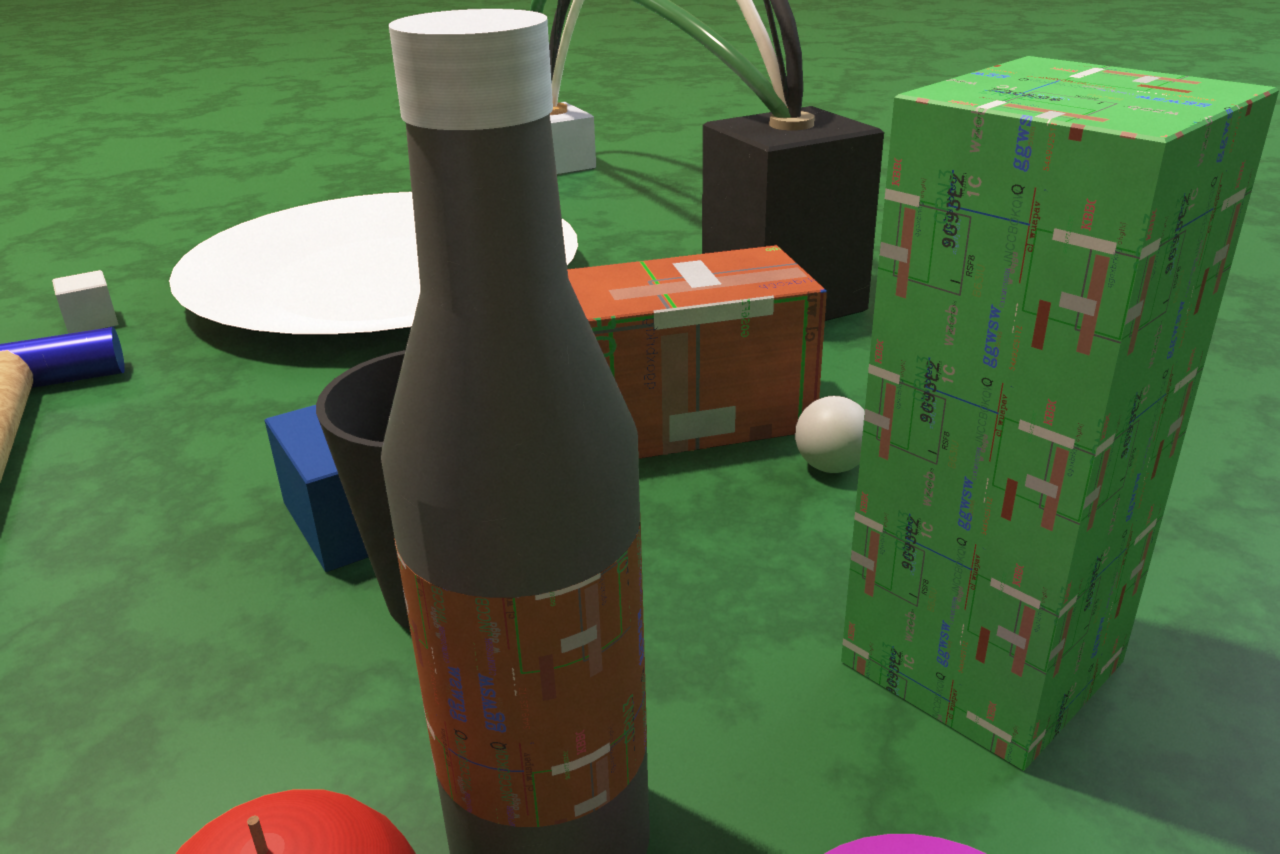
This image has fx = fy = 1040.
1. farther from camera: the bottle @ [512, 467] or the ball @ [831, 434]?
the ball
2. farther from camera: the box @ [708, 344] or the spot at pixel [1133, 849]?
the box @ [708, 344]
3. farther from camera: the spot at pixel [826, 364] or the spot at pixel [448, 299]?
the spot at pixel [826, 364]
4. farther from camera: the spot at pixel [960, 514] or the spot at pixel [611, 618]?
the spot at pixel [960, 514]
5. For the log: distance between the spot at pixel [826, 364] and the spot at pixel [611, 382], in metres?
0.365 m
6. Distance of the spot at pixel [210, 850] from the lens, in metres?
0.238 m
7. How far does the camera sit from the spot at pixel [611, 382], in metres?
0.236 m
